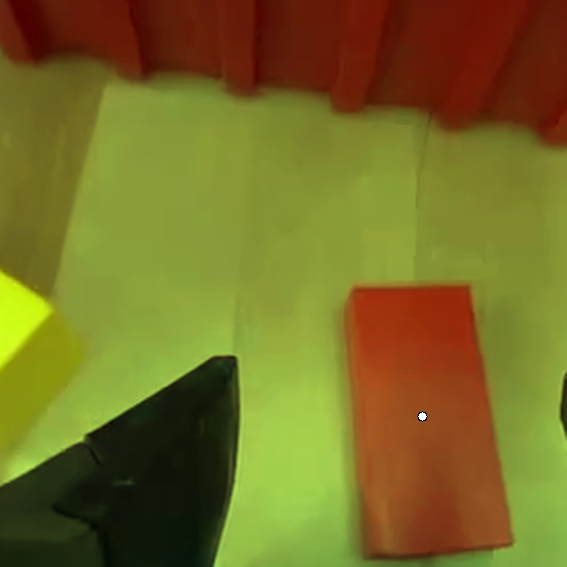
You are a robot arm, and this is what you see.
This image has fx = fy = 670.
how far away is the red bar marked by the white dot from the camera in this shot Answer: 0.148 metres
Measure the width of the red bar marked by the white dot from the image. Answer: 0.031 metres
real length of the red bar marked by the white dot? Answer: 0.061 metres
